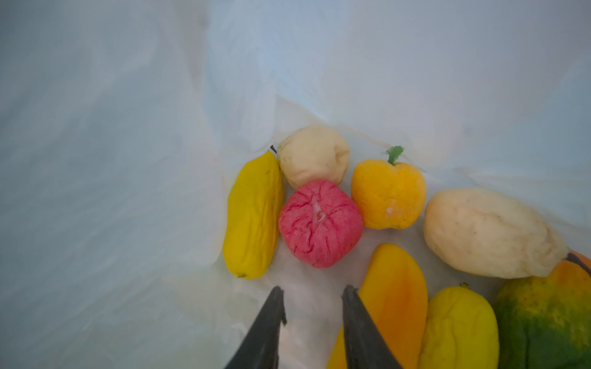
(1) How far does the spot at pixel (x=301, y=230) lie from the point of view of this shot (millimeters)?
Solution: 158 millimeters.
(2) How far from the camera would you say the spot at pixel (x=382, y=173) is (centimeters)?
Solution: 17.9 centimeters.
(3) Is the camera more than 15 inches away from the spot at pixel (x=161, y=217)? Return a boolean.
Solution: False
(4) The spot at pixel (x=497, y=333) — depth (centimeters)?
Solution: 13.4 centimeters.
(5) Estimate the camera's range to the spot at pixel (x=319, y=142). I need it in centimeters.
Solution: 20.1 centimeters.
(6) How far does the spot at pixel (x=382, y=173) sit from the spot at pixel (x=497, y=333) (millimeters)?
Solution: 124 millimeters.
